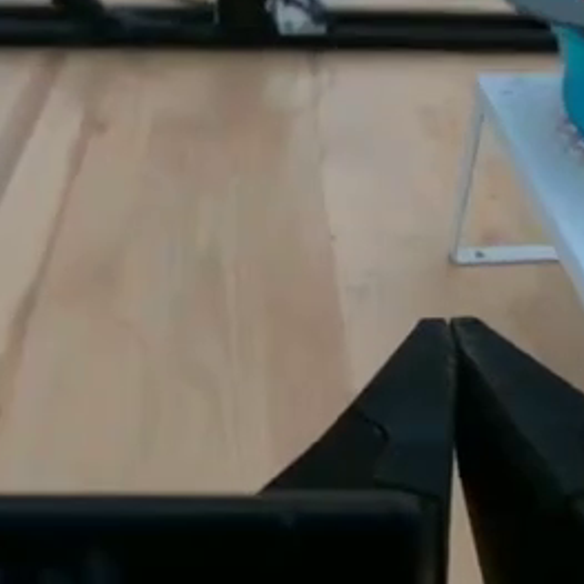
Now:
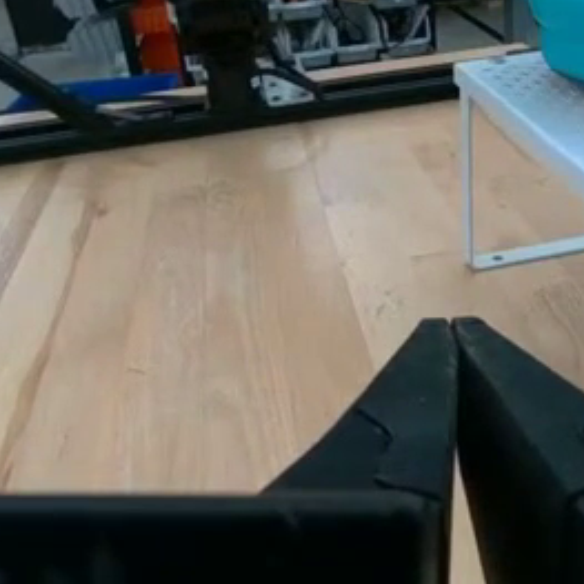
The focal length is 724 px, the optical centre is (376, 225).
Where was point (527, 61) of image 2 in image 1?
[544, 90]
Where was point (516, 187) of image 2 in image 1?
[509, 174]
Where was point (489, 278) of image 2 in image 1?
[470, 275]
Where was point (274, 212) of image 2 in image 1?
[271, 158]
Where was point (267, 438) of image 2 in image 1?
[241, 413]
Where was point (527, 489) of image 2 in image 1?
on the gripper
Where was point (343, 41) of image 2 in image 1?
out of view
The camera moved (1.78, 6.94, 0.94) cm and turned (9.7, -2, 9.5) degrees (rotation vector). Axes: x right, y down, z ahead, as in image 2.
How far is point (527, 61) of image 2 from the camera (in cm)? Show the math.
Same point in image 1: (544, 90)
Lens distortion: small
Corrected for the turn = (544, 90) rotated by (-9.7, 2, -9.5) degrees = (553, 185)
Shift in y = 185 - 61 = 124 px
Pixels from centre = 185 - 225 = -40 px
Depth = (focal length × move down - pixels from centre × move ahead) / shift = (724 × 6.94 - (-40) × 0.94) / 124 = (5024.56 - (-37.6)) / 124 = 5062.16 / 124 = 40.8 cm
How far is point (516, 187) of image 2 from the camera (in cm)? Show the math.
Same point in image 1: (509, 174)
Lens distortion: small
Corrected for the turn = (509, 174) rotated by (-9.7, 2, -9.5) degrees = (535, 273)
Shift in y = 273 - 187 = 86 px
Pixels from centre = 273 - 225 = 48 px
Depth = (focal length × move down - pixels from centre × move ahead) / shift = (724 × 6.94 - 48 × 0.94) / 86 = (5024.56 - 45.12) / 86 = 4979.44 / 86 = 57.9 cm
